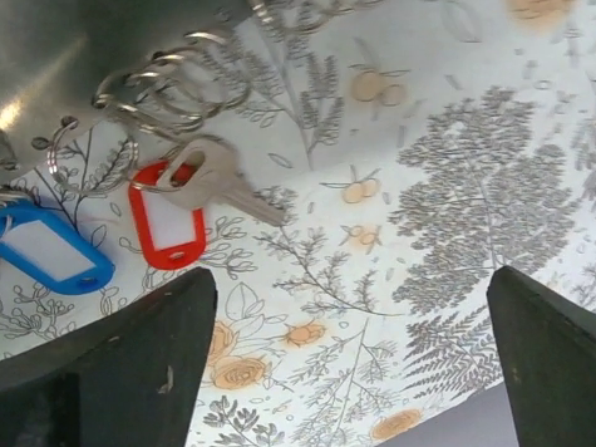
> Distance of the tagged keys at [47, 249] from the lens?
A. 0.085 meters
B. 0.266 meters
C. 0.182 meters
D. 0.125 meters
C
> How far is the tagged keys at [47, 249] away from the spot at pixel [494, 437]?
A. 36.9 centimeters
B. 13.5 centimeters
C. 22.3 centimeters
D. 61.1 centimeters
A
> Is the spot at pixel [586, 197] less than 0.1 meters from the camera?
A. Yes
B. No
B
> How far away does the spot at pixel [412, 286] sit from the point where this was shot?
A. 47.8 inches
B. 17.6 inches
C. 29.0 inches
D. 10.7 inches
D
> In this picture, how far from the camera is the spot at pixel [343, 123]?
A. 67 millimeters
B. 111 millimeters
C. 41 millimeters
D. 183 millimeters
D
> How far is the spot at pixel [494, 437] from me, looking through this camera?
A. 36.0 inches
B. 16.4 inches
B
